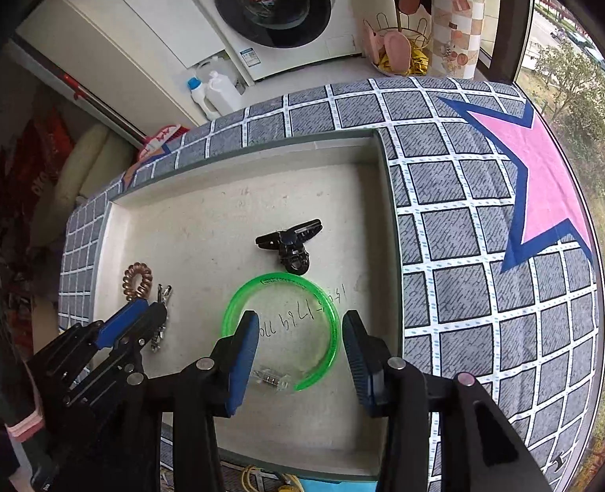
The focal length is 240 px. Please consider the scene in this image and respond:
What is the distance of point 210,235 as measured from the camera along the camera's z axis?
0.19 meters

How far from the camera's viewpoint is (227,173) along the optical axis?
188 millimetres

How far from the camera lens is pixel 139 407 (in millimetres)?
49

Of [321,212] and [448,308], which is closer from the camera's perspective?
[448,308]

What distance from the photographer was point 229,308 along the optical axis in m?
0.16

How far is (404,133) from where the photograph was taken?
0.17 metres

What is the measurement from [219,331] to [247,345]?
8.2cm

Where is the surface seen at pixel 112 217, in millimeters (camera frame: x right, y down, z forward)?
(-224, -37, 222)

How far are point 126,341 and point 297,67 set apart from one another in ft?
4.53

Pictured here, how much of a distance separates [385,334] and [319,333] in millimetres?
41

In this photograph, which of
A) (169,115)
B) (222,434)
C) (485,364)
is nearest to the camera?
(485,364)

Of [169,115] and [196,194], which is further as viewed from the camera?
[169,115]

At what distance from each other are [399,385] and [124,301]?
0.887ft

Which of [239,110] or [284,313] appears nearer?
[284,313]

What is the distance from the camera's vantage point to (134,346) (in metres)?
0.12

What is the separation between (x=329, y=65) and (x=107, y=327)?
1331 millimetres

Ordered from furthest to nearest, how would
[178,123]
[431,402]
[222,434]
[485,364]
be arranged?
[178,123] > [222,434] > [485,364] > [431,402]

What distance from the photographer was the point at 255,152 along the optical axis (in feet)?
0.54

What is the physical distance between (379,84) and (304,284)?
0.19 metres

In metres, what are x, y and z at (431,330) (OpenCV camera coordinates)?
(0.080, 0.051, 0.128)

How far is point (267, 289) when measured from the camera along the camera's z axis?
6.35 inches

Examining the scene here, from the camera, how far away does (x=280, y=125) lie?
0.662 ft

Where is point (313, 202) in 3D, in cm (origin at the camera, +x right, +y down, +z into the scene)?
(0.8, -3.1, 17.1)
